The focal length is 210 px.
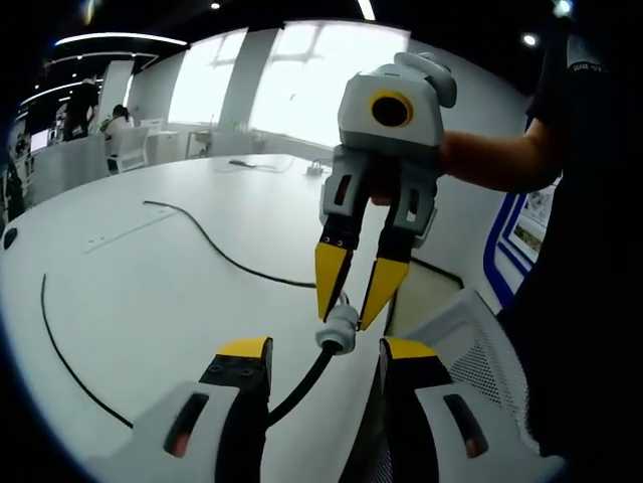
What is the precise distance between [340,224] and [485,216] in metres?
2.560

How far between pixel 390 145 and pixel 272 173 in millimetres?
1095

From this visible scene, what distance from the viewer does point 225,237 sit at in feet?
1.491

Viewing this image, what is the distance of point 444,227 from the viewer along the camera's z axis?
2191 mm

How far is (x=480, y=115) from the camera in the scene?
1539 millimetres

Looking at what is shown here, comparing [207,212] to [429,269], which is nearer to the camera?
[207,212]

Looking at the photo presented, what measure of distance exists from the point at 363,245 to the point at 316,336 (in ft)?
1.705

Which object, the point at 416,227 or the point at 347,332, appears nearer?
the point at 347,332

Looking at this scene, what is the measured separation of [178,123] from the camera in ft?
9.755

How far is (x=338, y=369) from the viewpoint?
0.254m

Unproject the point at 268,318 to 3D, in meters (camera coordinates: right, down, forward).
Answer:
(-0.085, 0.113, 0.301)

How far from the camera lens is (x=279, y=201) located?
74.9 centimetres

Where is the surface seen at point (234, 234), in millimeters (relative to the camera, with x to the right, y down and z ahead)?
(-216, -21, 475)

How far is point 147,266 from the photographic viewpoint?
291mm

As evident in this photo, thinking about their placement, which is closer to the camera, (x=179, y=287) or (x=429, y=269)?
(x=179, y=287)

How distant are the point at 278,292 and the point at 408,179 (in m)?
0.287

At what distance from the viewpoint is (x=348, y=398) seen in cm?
21.6
